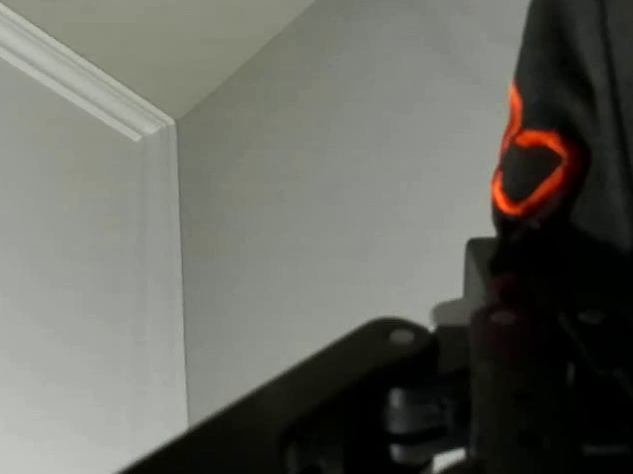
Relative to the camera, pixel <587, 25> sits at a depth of 143 mm.
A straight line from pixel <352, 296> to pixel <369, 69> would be 393 mm long.
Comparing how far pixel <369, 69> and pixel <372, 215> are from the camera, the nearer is pixel <372, 215>.
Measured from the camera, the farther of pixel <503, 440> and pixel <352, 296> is pixel <352, 296>.
